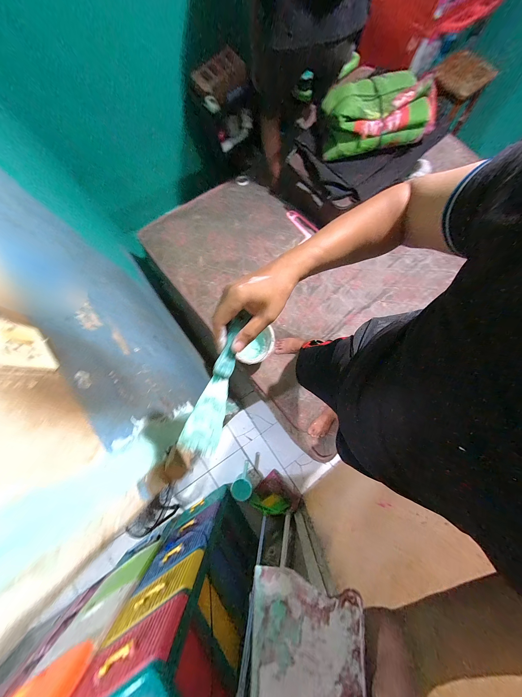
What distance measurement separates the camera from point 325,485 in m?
1.51

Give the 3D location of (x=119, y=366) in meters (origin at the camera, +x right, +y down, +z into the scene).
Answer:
(-0.327, 0.040, 0.510)

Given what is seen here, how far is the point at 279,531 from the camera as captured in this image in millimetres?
1525

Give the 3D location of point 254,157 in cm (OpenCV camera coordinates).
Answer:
(-4.8, -137.6, 160.3)

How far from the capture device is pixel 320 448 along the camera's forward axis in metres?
1.19

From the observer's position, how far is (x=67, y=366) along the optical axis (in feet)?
1.20

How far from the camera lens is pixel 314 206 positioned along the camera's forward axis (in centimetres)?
132.0

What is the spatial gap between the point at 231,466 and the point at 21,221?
1.71 metres

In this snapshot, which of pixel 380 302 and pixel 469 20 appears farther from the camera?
pixel 469 20

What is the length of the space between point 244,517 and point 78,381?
1.56 m

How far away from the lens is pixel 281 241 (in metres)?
1.39

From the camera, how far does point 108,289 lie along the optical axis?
0.78 metres

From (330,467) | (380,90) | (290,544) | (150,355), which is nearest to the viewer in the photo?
(150,355)

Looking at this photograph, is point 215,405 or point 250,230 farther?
point 250,230

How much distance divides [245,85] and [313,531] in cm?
281.0

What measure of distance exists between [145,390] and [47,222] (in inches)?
24.47

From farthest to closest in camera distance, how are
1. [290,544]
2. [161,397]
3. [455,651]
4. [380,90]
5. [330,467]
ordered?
1. [330,467]
2. [290,544]
3. [380,90]
4. [161,397]
5. [455,651]

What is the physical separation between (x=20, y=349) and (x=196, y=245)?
4.143 ft

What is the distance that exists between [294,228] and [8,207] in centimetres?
128.7

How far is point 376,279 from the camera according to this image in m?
1.31

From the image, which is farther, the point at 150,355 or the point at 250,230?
the point at 250,230

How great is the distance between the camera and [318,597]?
29.8 centimetres

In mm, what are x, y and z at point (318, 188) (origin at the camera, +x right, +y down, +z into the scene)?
(303, -846, 1176)
